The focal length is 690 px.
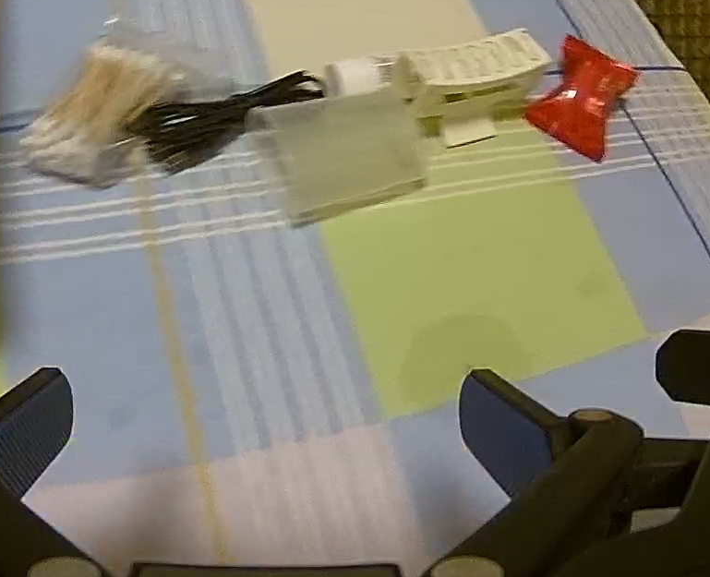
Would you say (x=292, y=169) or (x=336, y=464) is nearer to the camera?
(x=336, y=464)

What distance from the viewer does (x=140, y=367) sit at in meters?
0.265

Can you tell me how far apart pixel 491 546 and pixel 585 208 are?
32.2cm

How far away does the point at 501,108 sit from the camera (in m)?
0.369

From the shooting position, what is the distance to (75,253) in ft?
0.918

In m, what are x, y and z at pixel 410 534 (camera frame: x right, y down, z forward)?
(0.024, 0.098, 0.261)

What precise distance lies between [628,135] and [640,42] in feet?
0.346

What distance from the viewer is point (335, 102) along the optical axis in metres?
0.319

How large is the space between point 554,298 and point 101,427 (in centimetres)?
21.6

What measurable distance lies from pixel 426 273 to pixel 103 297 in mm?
145

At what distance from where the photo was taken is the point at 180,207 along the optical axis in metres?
0.304

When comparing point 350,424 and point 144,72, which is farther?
point 144,72

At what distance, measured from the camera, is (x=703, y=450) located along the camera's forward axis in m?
0.088

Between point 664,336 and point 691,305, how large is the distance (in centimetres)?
3.3

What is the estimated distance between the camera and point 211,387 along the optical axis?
0.885 feet

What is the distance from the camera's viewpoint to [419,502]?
10.55 inches

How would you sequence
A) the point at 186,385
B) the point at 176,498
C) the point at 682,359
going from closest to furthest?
1. the point at 682,359
2. the point at 176,498
3. the point at 186,385

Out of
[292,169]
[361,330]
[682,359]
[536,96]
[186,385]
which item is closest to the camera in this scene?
[682,359]

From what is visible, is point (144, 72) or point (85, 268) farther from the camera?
point (144, 72)

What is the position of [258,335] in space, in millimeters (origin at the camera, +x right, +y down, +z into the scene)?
(-40, 20, 285)

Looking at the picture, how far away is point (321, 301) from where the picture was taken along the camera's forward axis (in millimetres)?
300

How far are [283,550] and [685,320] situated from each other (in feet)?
0.787

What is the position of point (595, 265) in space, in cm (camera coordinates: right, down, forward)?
(12.6, -1.0, 34.7)
